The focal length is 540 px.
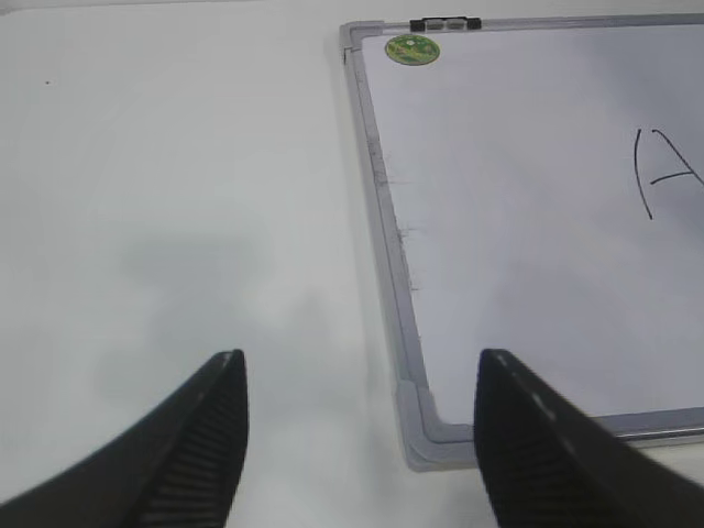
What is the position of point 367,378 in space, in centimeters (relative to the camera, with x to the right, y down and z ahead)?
(1.0, 8.2, 33.4)

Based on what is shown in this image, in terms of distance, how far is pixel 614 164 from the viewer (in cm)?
44.4

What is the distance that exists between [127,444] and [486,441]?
6.8 cm

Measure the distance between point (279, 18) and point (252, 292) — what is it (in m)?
0.356

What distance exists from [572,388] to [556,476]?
0.272 m

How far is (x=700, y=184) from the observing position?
0.431 m

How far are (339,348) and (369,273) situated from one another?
0.062 m

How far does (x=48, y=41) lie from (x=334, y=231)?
383 millimetres

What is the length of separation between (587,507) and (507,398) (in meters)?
0.030

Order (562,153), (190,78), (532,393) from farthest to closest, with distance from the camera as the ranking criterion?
(190,78) > (562,153) > (532,393)

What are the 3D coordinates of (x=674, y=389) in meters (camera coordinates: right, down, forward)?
(0.192, 0.086, 0.325)

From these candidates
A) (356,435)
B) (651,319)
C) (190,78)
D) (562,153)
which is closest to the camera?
(356,435)

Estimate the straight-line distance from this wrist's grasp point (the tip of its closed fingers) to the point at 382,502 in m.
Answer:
0.200

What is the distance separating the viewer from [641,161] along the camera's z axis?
1.463 feet

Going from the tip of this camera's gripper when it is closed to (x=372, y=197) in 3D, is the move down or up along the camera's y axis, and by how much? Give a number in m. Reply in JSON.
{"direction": "up", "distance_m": 0.070}

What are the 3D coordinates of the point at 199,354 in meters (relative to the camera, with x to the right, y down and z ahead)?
(-0.096, 0.068, 0.341)

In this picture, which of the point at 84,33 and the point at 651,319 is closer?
the point at 651,319

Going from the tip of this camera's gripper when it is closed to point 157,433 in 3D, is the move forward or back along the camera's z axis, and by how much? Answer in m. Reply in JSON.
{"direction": "back", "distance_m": 0.038}

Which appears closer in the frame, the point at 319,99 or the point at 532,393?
the point at 532,393

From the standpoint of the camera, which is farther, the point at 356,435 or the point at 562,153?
the point at 562,153

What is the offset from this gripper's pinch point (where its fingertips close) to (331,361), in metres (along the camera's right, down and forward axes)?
(-0.015, 0.041, 0.220)

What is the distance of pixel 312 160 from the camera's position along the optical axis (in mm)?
455

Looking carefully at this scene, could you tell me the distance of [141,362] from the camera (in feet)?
1.106

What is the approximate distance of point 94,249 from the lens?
391mm

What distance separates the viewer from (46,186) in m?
0.429

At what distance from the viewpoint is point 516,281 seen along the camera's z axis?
0.371m

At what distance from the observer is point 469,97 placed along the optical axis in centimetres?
49.4
